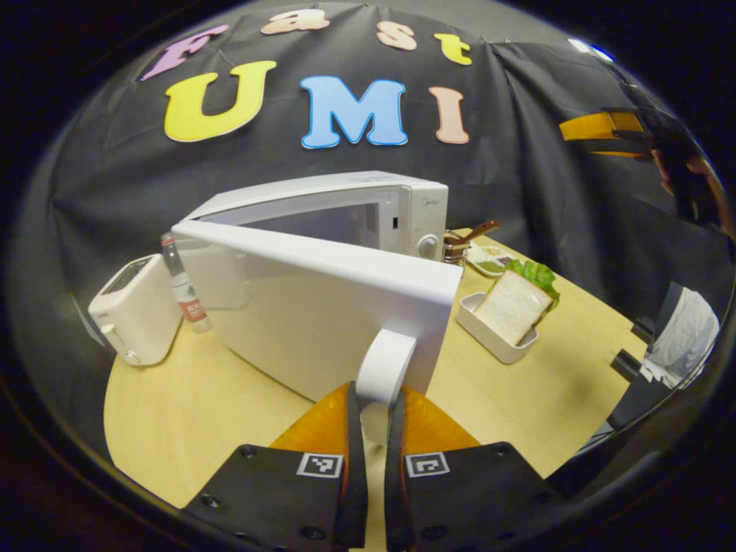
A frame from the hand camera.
> Which sits closer to the camera, the flat microwave door near (313, 307) or point (334, 123), in this frame?
flat microwave door near (313, 307)
> Is point (239, 170) or is point (209, 359) the farther one from the camera?
point (239, 170)
> More than 1900 mm between the camera and point (481, 142)? Write 1 for yes and 0 for no.
0
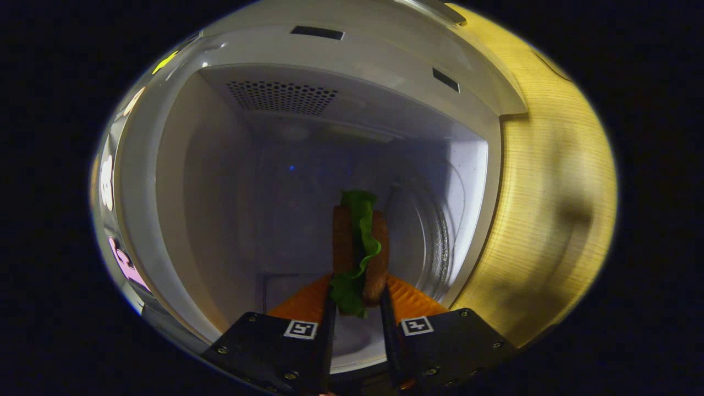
> Which sits closer to the camera, point (462, 303) or point (441, 81), in this frame?
point (441, 81)
> Is point (414, 94) or is point (482, 169) the farther one from the camera?
point (482, 169)
> More than 110 mm between the camera and point (366, 95)? Write 1 for yes and 0 for no.
0
